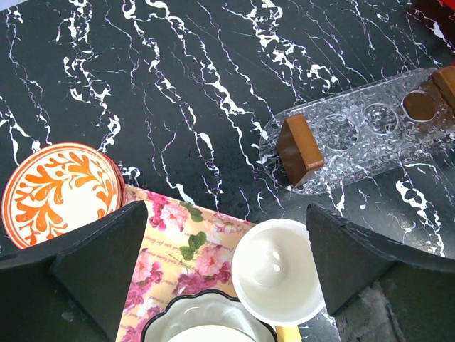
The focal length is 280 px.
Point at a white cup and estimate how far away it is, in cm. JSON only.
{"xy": [277, 271], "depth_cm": 29.5}
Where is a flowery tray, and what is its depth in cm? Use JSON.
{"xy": [181, 249], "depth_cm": 32.1}
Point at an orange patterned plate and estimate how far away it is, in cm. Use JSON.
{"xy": [60, 185], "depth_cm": 31.0}
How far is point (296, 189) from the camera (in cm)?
34.1
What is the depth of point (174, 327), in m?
0.260
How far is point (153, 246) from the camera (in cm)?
32.2
